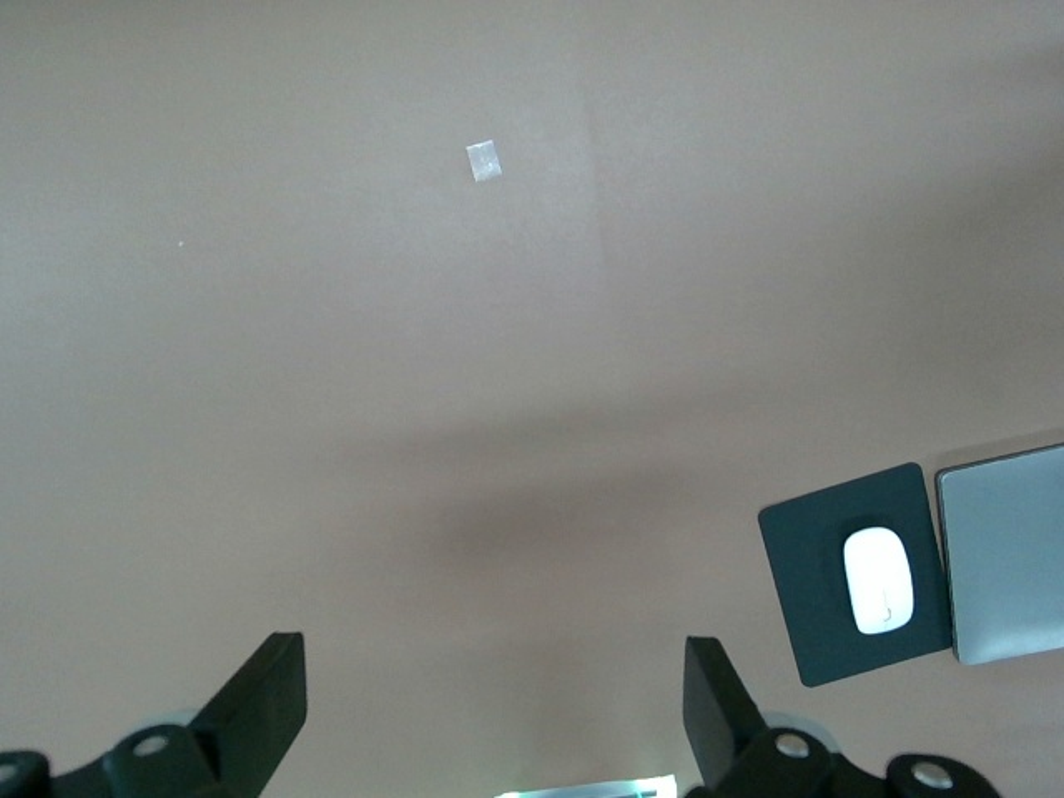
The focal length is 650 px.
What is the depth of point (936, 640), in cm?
64.9
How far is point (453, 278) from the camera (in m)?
0.58
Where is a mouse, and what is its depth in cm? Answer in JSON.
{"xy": [878, 579], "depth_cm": 62.0}
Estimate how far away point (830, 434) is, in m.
0.61
